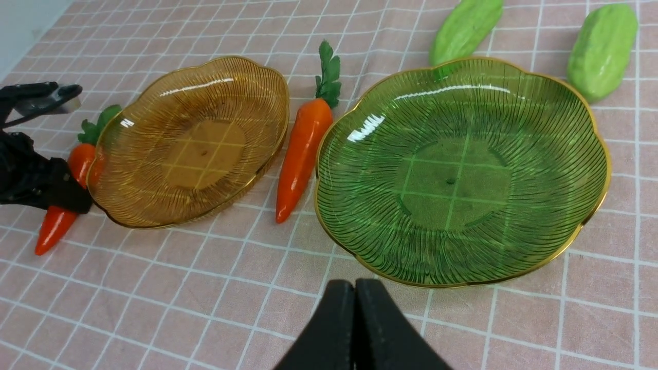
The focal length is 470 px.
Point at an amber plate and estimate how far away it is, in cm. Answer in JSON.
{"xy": [188, 147], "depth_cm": 57.9}
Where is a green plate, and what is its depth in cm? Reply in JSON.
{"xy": [464, 170], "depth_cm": 44.4}
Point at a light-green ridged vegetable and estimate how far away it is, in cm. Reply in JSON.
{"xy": [599, 58], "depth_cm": 41.9}
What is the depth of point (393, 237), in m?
0.424
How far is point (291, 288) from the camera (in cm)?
42.7
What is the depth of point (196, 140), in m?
0.580
